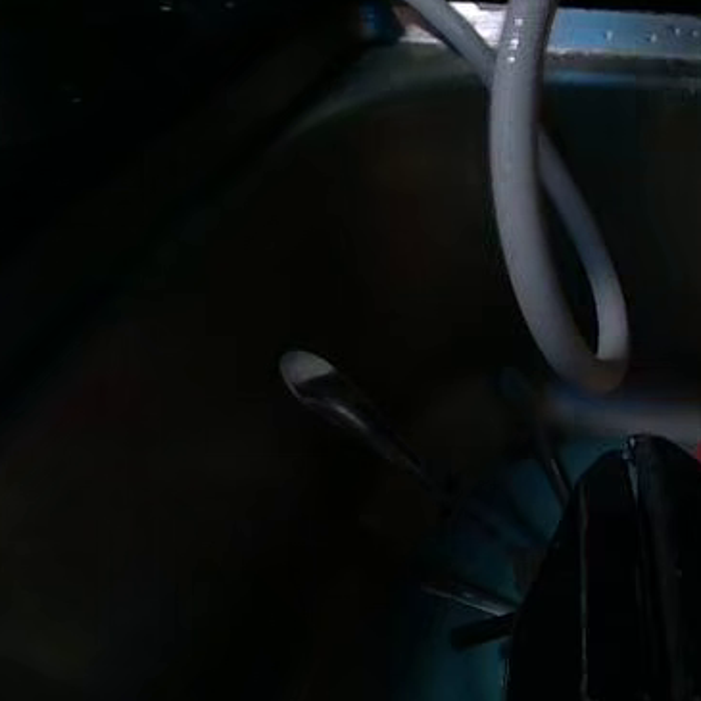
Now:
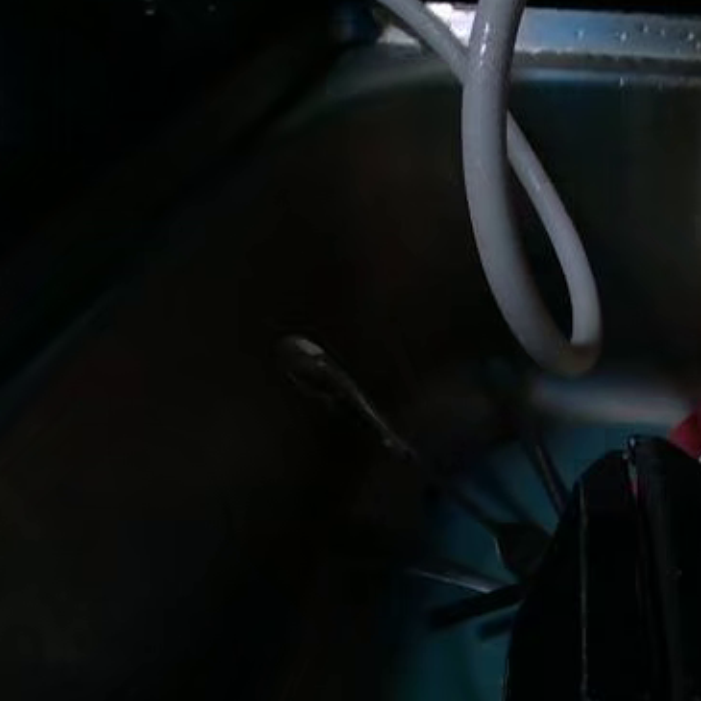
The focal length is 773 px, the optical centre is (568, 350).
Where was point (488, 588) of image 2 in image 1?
[502, 611]
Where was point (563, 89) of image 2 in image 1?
[591, 92]
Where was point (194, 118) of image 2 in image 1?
[207, 116]
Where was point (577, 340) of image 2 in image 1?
[603, 355]
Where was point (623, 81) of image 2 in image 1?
[654, 84]
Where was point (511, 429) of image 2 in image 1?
[529, 444]
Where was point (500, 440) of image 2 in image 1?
[517, 456]
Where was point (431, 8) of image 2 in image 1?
[455, 7]
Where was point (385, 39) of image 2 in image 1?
[407, 38]
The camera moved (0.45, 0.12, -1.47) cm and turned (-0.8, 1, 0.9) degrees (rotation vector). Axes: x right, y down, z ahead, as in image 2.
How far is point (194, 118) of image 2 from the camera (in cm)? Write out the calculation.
Same point in image 1: (207, 116)
Lens distortion: small
Without the rotation = (207, 116) rotated by (0.8, -1, -0.9) degrees = (185, 108)
Parallax in y = 108 − 118 = -10 px
Pixels from centre = 108 − 350 = -242 px
Depth = (focal length × move down − pixels from centre × move ahead) / parallax = (773 × 0.12 − (-242) × (-1.47)) / (-10) = (92.76 − 355.74) / (-10) = -262.98 / (-10) = 26.3 cm
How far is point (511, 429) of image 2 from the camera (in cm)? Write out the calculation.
Same point in image 1: (529, 444)
Lens distortion: small
Without the rotation = (529, 444) rotated by (0.8, -1, -0.9) degrees = (517, 434)
Parallax in x = 517 − 511 = 6 px, too small to triangulate
Estimated depth ≈ 40.8 cm
